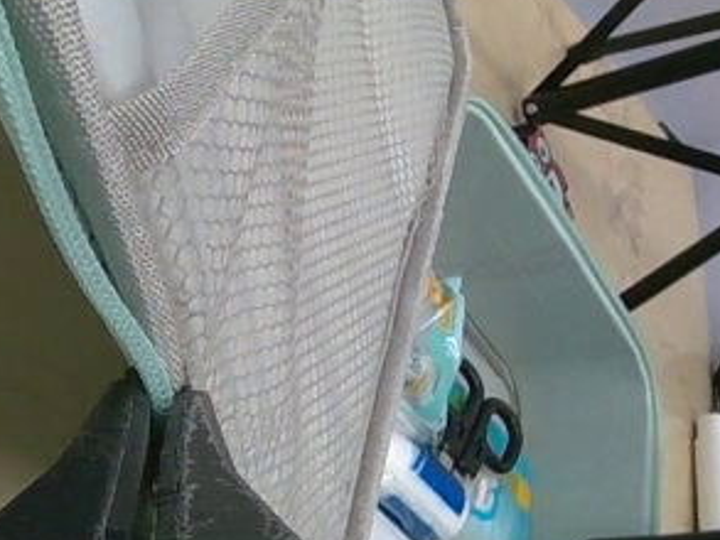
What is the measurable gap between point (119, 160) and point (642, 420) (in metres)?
0.402

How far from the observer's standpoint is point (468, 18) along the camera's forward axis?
61.3cm

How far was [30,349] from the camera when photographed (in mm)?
282

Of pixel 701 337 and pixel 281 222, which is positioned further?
pixel 701 337

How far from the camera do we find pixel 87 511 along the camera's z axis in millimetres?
90

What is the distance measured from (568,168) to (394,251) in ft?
1.572

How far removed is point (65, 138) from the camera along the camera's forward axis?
4.61 inches

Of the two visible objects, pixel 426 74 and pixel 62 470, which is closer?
pixel 62 470

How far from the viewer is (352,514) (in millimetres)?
225

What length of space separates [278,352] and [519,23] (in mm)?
547

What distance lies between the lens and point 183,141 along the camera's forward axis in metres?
0.152

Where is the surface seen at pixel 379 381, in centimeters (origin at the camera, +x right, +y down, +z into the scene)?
(0.4, 2.8, 24.4)

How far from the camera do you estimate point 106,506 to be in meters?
0.091

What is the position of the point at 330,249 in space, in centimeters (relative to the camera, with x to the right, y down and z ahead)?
(-0.7, -0.5, 22.0)

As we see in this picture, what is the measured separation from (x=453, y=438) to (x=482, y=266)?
8.0 cm

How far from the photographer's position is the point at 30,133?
11.3 centimetres

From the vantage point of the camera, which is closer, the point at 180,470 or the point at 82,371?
the point at 180,470
